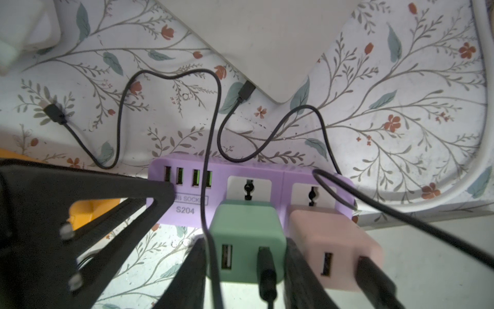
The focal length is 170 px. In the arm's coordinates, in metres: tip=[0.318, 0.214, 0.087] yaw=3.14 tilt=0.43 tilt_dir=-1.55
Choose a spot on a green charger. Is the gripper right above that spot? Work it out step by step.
Green charger: at (246, 227)
Spot straight below the gripper: (245, 250)
Gap right in the image ≈ 0.000 m
Gap up in the image ≈ 0.014 m
Image right, in the arm's axes = (cos(yaw), sin(yaw)) = (cos(3.14), sin(3.14)) = (-1.000, 0.002)
Image up, in the arm's axes = (-sin(yaw), cos(yaw)) = (-0.002, -1.000)
Move = gap right × image right + gap up × image up = 0.000 × (-1.000, 0.002) + 0.014 × (-0.002, -1.000) = (0.000, -0.014) m
Goal = tip + move = (0.318, 0.214) + (0.000, -0.014) = (0.318, 0.200) m
Length of the move = √(0.000² + (-0.014)²) = 0.014 m
Lined up (within 0.02 m)? 0.014 < 0.02, so yes
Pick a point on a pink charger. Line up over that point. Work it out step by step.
Pink charger: at (332, 240)
Spot straight below the gripper: (245, 250)
Gap right in the image ≈ 0.046 m
Gap up in the image ≈ 0.006 m
Image right, in the arm's axes = (cos(yaw), sin(yaw)) = (cos(3.14), sin(3.14)) = (-1.000, 0.002)
Image up, in the arm's axes = (-sin(yaw), cos(yaw)) = (-0.002, -1.000)
Move = gap right × image right + gap up × image up = 0.046 × (-1.000, 0.002) + 0.006 × (-0.002, -1.000) = (-0.046, -0.006) m
Goal = tip + move = (0.318, 0.214) + (-0.046, -0.006) = (0.272, 0.208) m
Length of the move = √((-0.046)² + (-0.006)²) = 0.046 m
Lined up before moving (within 0.02 m)? 0.046 ≥ 0.02, so no
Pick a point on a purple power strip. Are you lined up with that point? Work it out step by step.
Purple power strip: at (278, 173)
Spot straight below the gripper: (245, 250)
Gap right in the image ≈ 0.024 m
Gap up in the image ≈ 0.033 m
Image right, in the arm's axes = (cos(yaw), sin(yaw)) = (cos(3.14), sin(3.14)) = (-1.000, 0.002)
Image up, in the arm's axes = (-sin(yaw), cos(yaw)) = (-0.002, -1.000)
Move = gap right × image right + gap up × image up = 0.024 × (-1.000, 0.002) + 0.033 × (-0.002, -1.000) = (-0.024, -0.033) m
Goal = tip + move = (0.318, 0.214) + (-0.024, -0.033) = (0.294, 0.181) m
Length of the move = √((-0.024)² + (-0.033)²) = 0.041 m
Lined up (within 0.02 m)? 0.041 ≥ 0.02, so no
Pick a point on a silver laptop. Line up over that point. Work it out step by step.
Silver laptop: at (267, 40)
Spot straight below the gripper: (245, 250)
Gap right in the image ≈ 0.017 m
Gap up in the image ≈ 0.137 m
Image right, in the arm's axes = (cos(yaw), sin(yaw)) = (cos(3.14), sin(3.14)) = (-1.000, 0.002)
Image up, in the arm's axes = (-sin(yaw), cos(yaw)) = (-0.002, -1.000)
Move = gap right × image right + gap up × image up = 0.017 × (-1.000, 0.002) + 0.137 × (-0.002, -1.000) = (-0.017, -0.137) m
Goal = tip + move = (0.318, 0.214) + (-0.017, -0.137) = (0.301, 0.077) m
Length of the move = √((-0.017)² + (-0.137)²) = 0.138 m
Lined up before moving (within 0.02 m)? 0.138 ≥ 0.02, so no
